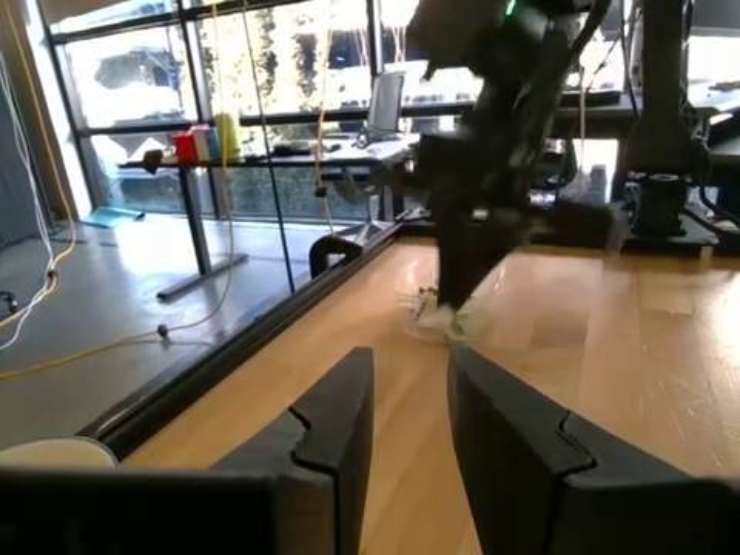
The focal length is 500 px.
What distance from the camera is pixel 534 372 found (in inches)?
16.98

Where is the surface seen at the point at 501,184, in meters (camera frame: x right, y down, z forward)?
(0.091, -0.065, 0.351)

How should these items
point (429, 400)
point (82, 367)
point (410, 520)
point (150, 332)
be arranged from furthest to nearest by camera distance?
point (150, 332), point (82, 367), point (429, 400), point (410, 520)

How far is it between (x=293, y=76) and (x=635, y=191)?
9.830 ft

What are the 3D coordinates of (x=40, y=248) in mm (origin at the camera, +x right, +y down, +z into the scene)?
(-2476, -215, 3630)

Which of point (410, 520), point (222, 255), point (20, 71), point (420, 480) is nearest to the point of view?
point (410, 520)

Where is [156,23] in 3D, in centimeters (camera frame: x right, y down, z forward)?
(-152.0, -180.3, 348.0)

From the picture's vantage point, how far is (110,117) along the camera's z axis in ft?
12.848

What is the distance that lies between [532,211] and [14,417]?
197.3 centimetres

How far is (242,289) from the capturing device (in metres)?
2.696

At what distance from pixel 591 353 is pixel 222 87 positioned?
349.6cm

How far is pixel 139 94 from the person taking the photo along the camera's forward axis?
374.9 centimetres

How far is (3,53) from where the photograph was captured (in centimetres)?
352.2

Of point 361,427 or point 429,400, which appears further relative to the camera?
point 429,400

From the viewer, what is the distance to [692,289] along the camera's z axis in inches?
22.31

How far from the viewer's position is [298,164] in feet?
6.656

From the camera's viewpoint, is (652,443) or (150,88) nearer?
(652,443)

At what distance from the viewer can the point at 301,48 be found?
3197 millimetres

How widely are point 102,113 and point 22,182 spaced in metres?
0.817

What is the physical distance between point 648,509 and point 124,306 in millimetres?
2841

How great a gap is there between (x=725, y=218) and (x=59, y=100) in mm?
4528

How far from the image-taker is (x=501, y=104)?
1.121 ft

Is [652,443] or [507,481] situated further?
[652,443]
